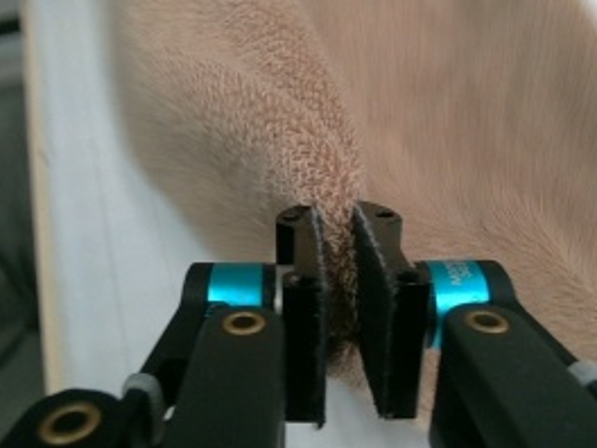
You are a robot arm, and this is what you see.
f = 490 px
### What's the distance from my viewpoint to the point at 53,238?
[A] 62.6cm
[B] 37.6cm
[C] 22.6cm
C

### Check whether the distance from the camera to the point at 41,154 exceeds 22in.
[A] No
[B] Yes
A

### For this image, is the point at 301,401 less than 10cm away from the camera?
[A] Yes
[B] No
A

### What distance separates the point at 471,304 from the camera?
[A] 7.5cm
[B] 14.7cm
A

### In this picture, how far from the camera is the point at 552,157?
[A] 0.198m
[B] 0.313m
A

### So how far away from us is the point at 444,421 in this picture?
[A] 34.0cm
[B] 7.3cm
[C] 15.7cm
B

